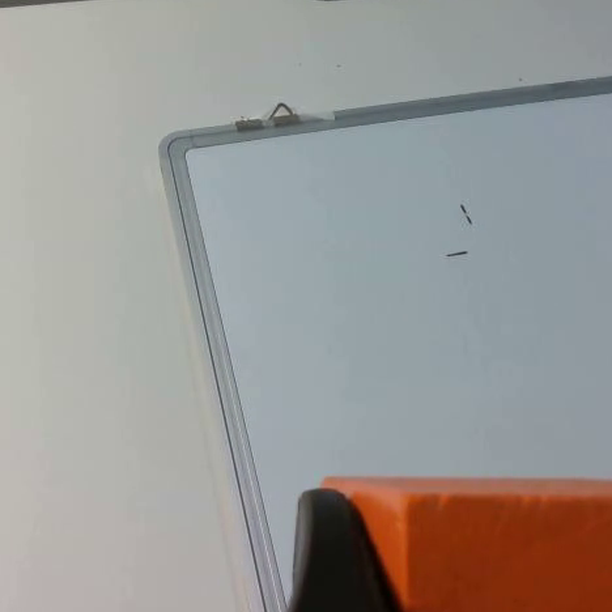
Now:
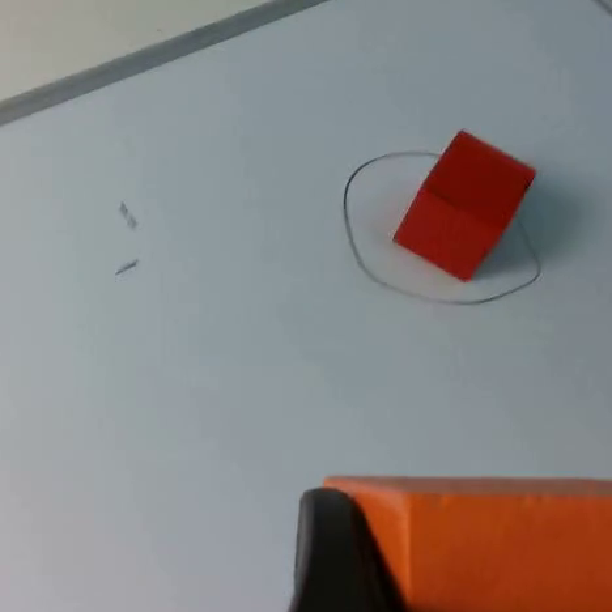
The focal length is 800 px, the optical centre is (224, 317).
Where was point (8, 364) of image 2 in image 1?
[333, 305]
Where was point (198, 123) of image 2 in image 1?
[545, 155]
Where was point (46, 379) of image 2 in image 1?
[363, 326]
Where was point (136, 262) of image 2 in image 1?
[465, 251]
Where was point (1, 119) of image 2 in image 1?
[370, 119]
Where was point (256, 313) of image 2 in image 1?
[570, 324]
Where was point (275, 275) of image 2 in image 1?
[596, 297]
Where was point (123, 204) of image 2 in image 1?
[462, 205]
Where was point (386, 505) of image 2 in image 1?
on the gripper
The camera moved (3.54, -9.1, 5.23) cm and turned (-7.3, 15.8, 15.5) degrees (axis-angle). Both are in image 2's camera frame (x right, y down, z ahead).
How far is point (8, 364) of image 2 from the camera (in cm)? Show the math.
In image 1: (333, 305)
Lens distortion: small
Corrected for the turn = (333, 305) rotated by (7.3, -15.8, -15.5) degrees = (92, 204)
Disparity in y = 204 - 364 = -160 px
Pixels from centre = 204 - 317 = -113 px
Depth = (focal length * move down - pixels from centre * move ahead) / disparity = (800 * (-9.1) - (-113) * 5.23) / (-160) = (-7280 - (-590.99)) / (-160) = -6689.01 / (-160) = 41.8 cm
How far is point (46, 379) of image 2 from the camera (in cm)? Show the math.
In image 1: (363, 326)
Lens distortion: small
Corrected for the turn = (363, 326) rotated by (7.3, -15.8, -15.5) degrees = (127, 217)
Disparity in y = 217 - 379 = -162 px
Pixels from centre = 217 - 317 = -100 px
Depth = (focal length * move down - pixels from centre * move ahead) / disparity = (800 * (-9.1) - (-100) * 5.23) / (-162) = (-7280 - (-523)) / (-162) = -6757 / (-162) = 41.7 cm
